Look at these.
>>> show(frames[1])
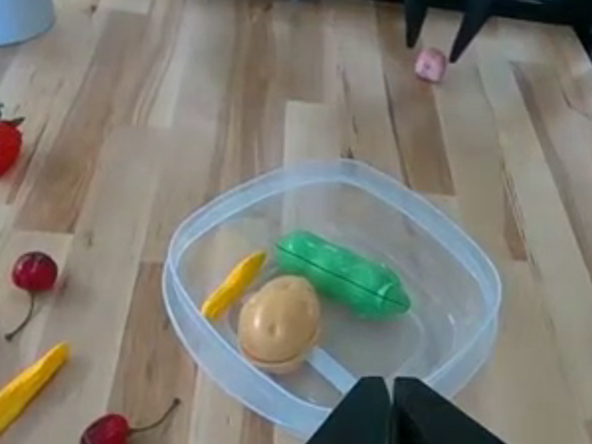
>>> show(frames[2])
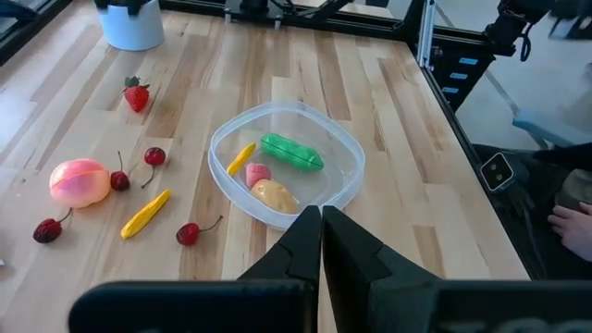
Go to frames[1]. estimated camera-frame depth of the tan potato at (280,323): 13.7 inches.
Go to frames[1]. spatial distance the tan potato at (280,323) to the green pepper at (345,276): 2.3 inches.
